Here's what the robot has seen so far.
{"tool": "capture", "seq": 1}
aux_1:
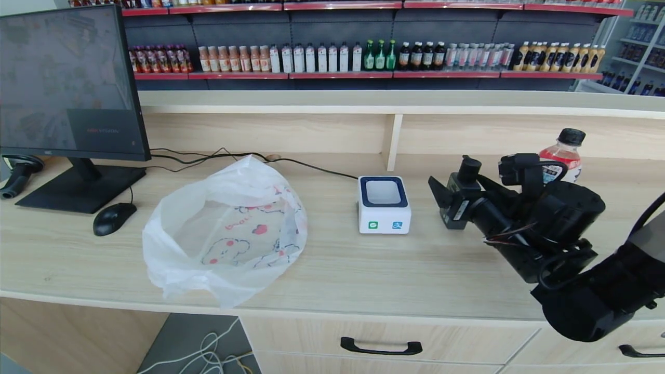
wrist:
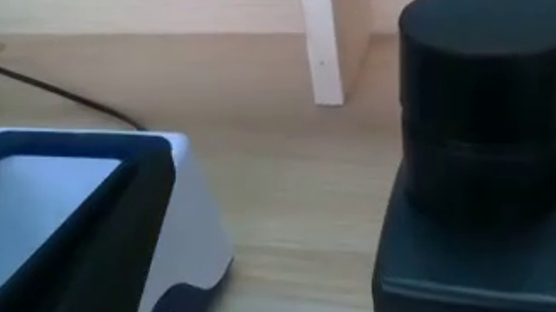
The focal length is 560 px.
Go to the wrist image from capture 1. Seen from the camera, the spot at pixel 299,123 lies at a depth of 0.337 metres.
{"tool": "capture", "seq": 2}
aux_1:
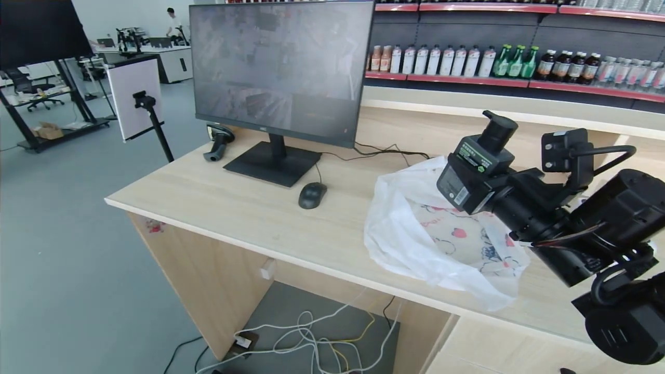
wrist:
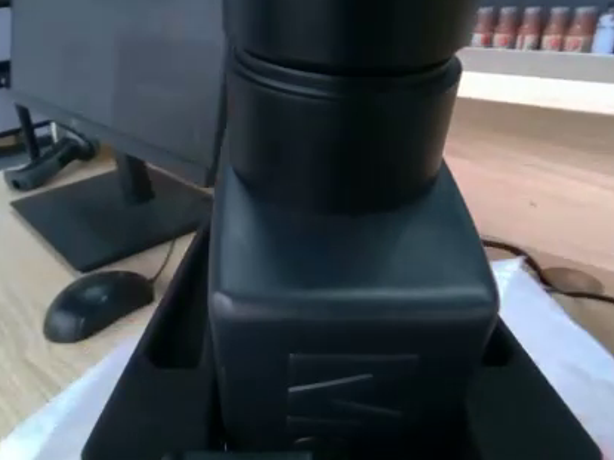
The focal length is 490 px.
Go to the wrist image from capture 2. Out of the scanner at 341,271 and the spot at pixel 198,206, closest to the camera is the scanner at 341,271.
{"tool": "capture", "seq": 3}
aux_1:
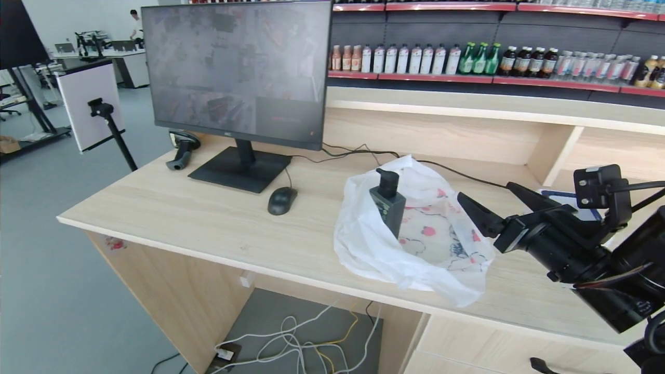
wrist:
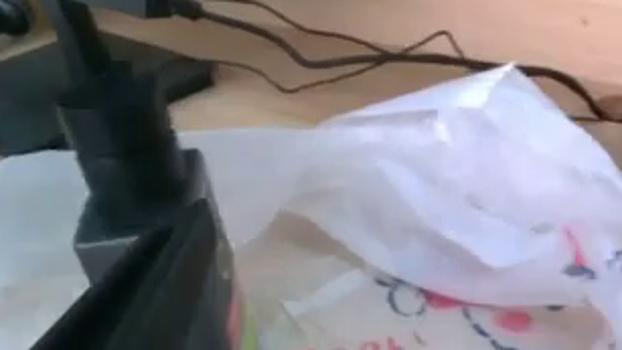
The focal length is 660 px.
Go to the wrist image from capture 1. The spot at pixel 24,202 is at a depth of 0.211 metres.
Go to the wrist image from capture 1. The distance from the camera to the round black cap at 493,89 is 0.079 metres.
